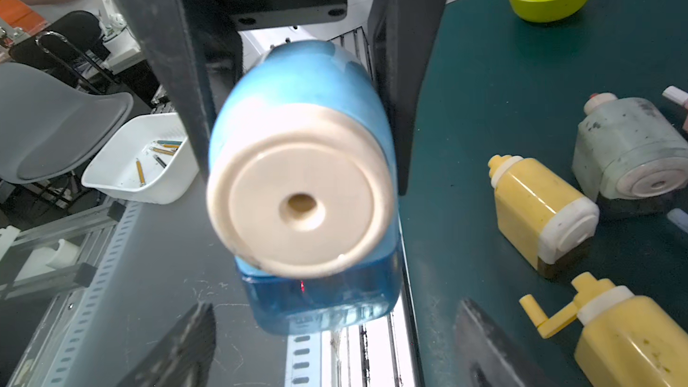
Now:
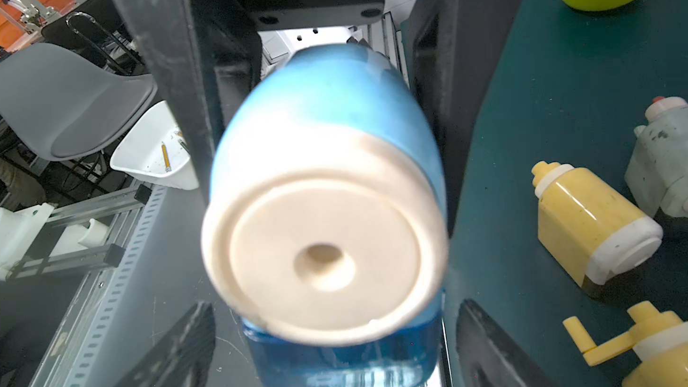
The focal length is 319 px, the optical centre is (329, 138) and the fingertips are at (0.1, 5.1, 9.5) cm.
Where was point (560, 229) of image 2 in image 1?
[514, 215]
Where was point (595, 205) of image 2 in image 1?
[541, 189]
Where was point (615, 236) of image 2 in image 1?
[557, 215]
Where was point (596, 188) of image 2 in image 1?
[541, 174]
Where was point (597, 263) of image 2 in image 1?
[544, 243]
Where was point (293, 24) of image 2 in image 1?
[269, 24]
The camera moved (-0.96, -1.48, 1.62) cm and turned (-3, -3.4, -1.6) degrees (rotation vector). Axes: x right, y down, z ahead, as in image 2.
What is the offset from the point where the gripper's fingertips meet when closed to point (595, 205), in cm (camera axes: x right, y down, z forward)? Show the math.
Same point in image 1: (541, 189)
Lens distortion: small
With the camera's turn undone = (541, 189) rotated by (3, 3.4, 1.6) degrees = (566, 180)
Parallax in x = 566 − 595 = -29 px
Pixels from centre = 566 − 329 = 237 px
Depth = (focal length × move right − pixels from centre × move ahead) / parallax = (319 × (-0.96) − 237 × 1.62) / (-29) = (-306.24 − 383.94) / (-29) = -690.18 / (-29) = 23.8 cm
Right of the camera ≈ 19.8 cm
Down from the camera ≈ 4.7 cm
Offset = (right, down, depth) − fingertips = (19.8, 4.7, 23.8) − (0.1, 5.1, 9.5) = (19.7, -0.4, 14.3) cm
Would closing now pinch that exact spot? no
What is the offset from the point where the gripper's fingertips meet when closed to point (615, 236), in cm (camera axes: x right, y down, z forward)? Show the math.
Same point in image 1: (557, 215)
Lens distortion: small
With the camera's turn undone = (557, 215) rotated by (3, 3.4, 1.6) degrees = (582, 207)
Parallax in x = 582 − 615 = -33 px
Pixels from centre = 582 − 329 = 253 px
Depth = (focal length × move right − pixels from centre × move ahead) / parallax = (319 × (-0.96) − 253 × 1.62) / (-33) = (-306.24 − 409.86) / (-33) = -716.1 / (-33) = 21.7 cm
Right of the camera ≈ 19.4 cm
Down from the camera ≈ 6.2 cm
Offset = (right, down, depth) − fingertips = (19.4, 6.2, 21.7) − (0.1, 5.1, 9.5) = (19.3, 1.1, 12.2) cm
Would closing now pinch that exact spot? no
